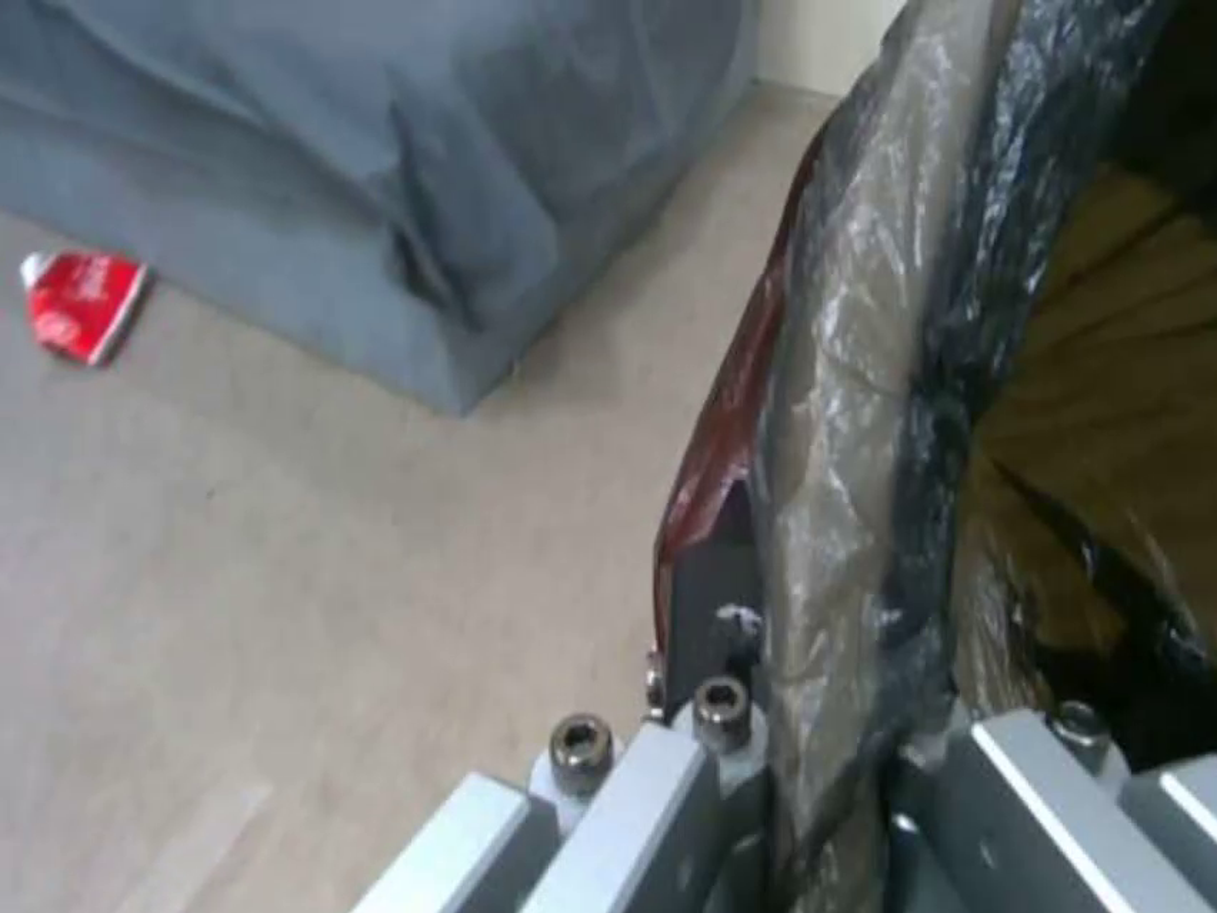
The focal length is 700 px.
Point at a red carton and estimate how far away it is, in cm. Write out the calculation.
Pixel: (83, 306)
Opposite edges: (49, 350), (95, 252)
Size in pixels = √((95 − 49)² + (350 − 252)²) = 108 px
Real size ≈ 13.1 cm
Distance from the camera = focal length × real size / size in pixels = 700 × 13.1 / 108 = 84.9 cm
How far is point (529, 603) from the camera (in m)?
0.619
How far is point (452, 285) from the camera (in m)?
0.627
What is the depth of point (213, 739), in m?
0.549
